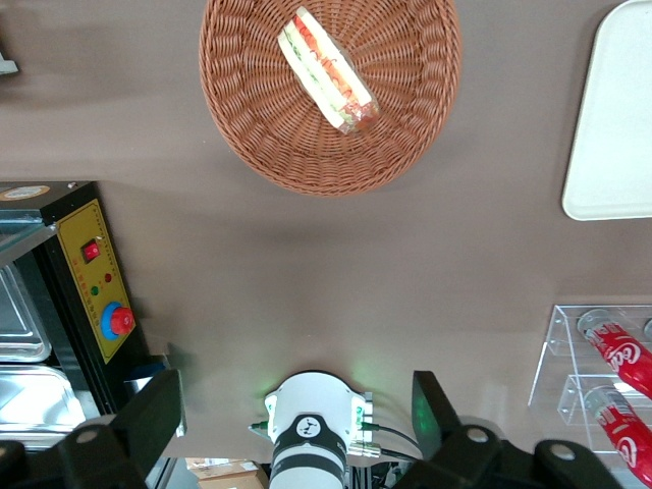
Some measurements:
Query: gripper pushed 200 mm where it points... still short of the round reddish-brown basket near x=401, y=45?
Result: yes
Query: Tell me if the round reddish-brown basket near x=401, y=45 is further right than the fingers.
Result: yes
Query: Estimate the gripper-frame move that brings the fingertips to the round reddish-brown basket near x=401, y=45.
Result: right 100 mm, up 239 mm and forward 342 mm
